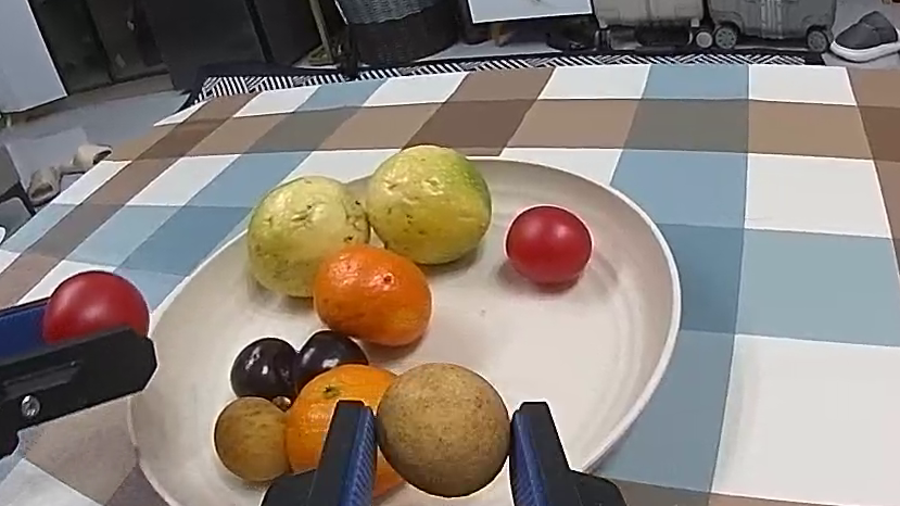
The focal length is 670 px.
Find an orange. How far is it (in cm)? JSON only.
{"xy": [371, 294], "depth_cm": 21.8}
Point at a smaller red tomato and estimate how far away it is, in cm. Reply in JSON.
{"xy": [547, 245], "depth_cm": 23.7}
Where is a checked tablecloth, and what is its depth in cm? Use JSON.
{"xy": [844, 273], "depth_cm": 22.0}
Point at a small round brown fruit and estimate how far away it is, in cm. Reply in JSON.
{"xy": [444, 432], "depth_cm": 11.4}
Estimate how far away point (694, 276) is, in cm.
24.1
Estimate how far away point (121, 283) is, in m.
0.179
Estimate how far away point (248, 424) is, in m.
0.191
